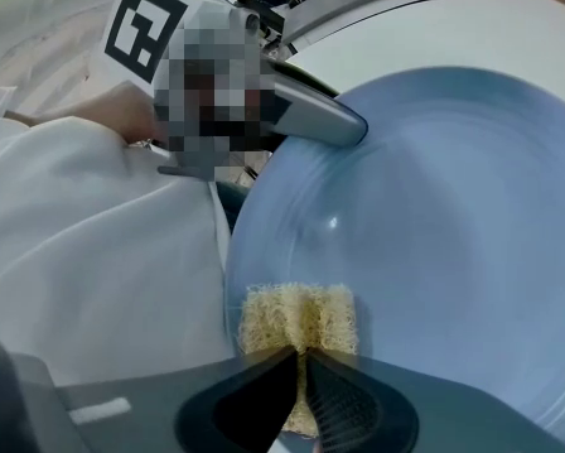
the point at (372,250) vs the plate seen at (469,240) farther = the point at (372,250)
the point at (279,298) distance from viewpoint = 4.8 inches
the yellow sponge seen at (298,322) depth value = 4.3 inches
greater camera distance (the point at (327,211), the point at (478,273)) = the point at (327,211)
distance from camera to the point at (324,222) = 5.7 inches
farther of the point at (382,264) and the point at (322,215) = the point at (322,215)
